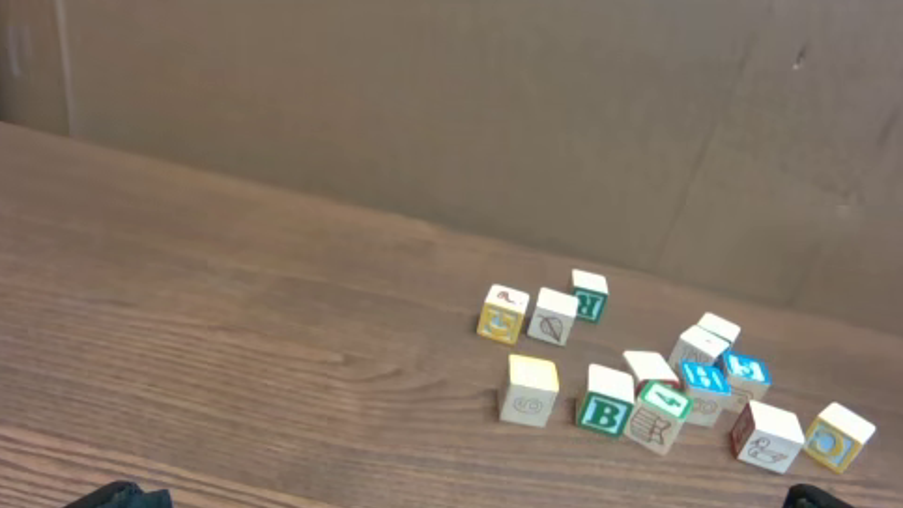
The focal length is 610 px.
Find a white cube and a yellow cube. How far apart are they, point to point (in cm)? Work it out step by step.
White cube: at (765, 436), depth ≈ 38.0 cm
Yellow cube: at (507, 303), depth ≈ 45.0 cm
Offset across the image ≈ 17.7 cm
Depth offset = 45.0 - 38.0 = 7.0 cm
Total distance = sqrt(offset across the image^2 + depth offset^2) = sqrt(17.7^2 + 7.0^2) = 19.0 cm
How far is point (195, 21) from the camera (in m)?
0.599
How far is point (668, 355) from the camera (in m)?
0.493
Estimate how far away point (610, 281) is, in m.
0.592
